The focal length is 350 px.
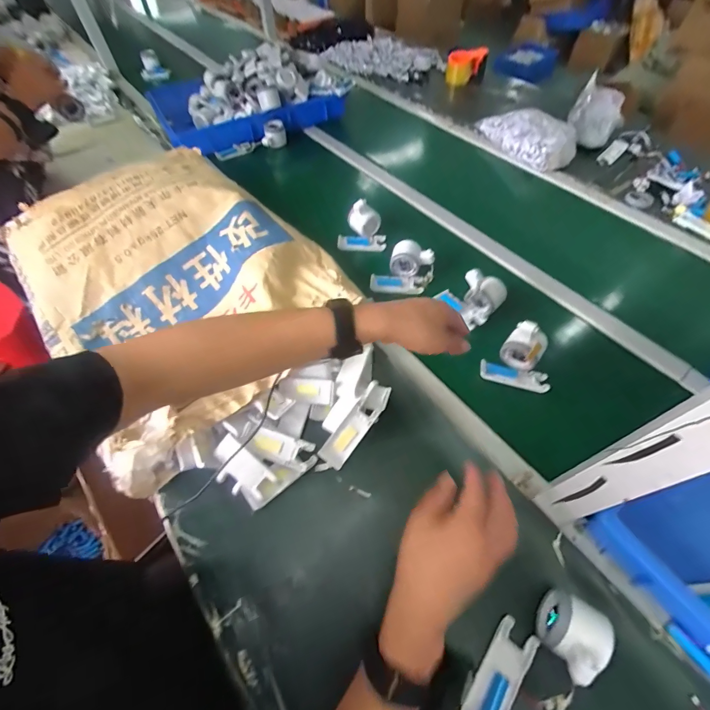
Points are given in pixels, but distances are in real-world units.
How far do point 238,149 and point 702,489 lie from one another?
136.4 cm

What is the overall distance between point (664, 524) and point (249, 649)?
532mm

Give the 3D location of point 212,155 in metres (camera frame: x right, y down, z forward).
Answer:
(-0.445, -0.622, 1.103)

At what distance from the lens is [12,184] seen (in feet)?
3.07

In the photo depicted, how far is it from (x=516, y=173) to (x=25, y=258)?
4.198ft

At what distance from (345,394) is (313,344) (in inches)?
7.70

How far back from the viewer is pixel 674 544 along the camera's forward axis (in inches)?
17.29

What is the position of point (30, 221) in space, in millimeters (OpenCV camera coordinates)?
(-729, -300, 795)

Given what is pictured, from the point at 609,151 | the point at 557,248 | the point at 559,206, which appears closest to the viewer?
the point at 609,151

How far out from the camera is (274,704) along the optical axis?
37.9cm

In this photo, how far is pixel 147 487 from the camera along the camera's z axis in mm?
489

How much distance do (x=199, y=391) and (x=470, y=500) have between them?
0.961ft

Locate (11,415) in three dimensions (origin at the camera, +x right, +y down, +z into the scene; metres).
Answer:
(-0.245, 0.043, 0.252)

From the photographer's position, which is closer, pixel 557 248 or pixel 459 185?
pixel 459 185

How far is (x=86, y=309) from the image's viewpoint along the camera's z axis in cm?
69.1

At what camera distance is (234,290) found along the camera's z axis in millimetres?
642

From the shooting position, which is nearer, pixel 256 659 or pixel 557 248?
pixel 256 659

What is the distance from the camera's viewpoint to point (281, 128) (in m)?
1.10

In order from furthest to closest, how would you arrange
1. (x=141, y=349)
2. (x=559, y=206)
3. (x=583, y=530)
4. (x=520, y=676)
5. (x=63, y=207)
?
(x=559, y=206), (x=63, y=207), (x=583, y=530), (x=520, y=676), (x=141, y=349)

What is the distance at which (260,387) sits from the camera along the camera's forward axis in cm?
54.8

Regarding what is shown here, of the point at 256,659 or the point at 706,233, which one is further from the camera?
the point at 706,233

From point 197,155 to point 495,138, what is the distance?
85.9cm

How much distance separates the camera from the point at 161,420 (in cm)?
53.5
